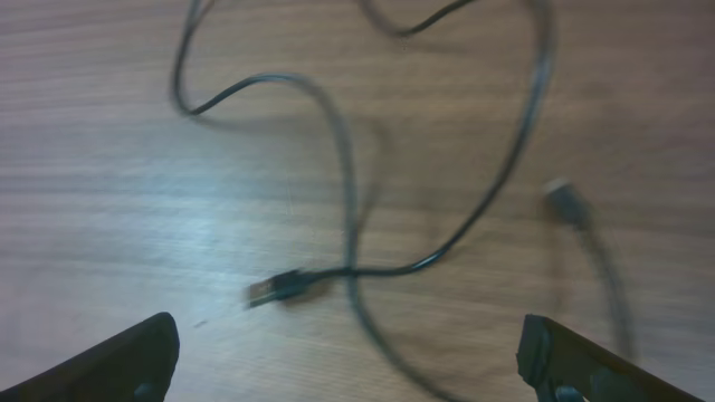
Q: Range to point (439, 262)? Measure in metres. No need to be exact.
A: 0.17 metres
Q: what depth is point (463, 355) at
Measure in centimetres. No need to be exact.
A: 16 centimetres
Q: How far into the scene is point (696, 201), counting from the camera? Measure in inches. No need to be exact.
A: 6 inches
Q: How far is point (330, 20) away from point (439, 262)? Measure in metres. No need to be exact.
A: 0.17 metres
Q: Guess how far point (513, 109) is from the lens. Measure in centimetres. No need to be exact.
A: 19 centimetres
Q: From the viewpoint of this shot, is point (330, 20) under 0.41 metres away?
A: yes
